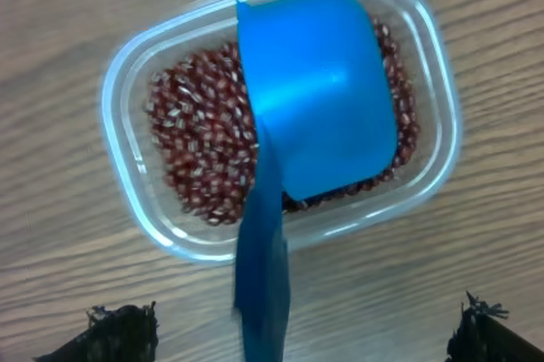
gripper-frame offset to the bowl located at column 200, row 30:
Left 0.050 m, up 0.054 m, forward 0.127 m
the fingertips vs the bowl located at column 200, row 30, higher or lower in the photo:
Lower
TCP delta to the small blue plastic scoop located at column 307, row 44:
Left 0.001 m, up 0.053 m, forward 0.081 m
